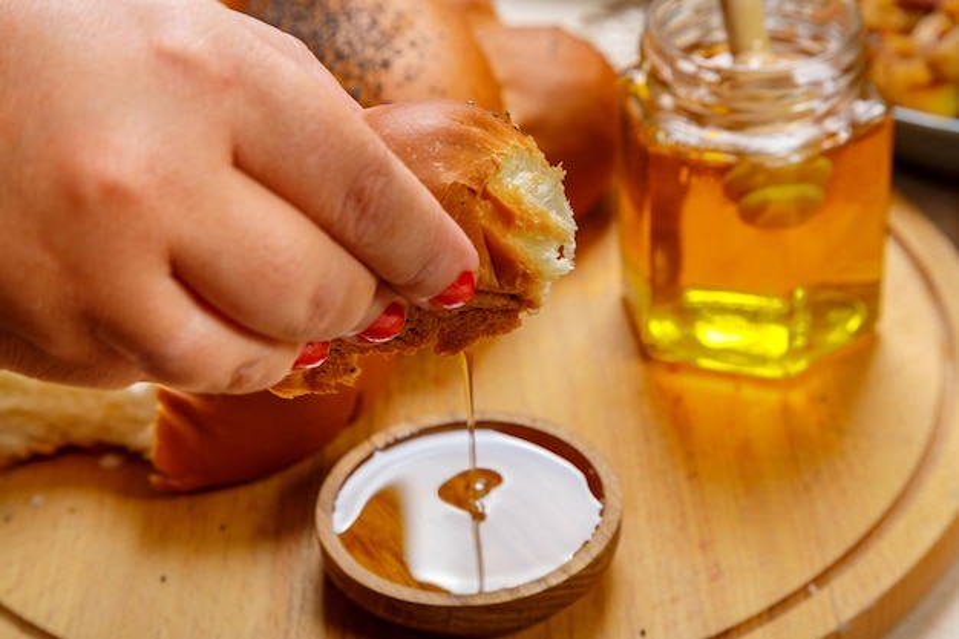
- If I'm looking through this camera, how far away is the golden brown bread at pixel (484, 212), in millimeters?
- 433 millimeters
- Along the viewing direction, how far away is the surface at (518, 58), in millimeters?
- 636 millimeters
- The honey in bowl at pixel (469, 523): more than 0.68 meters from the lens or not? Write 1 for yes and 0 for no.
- 0
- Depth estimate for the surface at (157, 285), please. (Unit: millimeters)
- 364 millimeters
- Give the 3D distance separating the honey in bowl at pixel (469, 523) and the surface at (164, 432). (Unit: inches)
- 3 inches
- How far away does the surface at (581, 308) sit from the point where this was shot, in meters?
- 0.61 meters
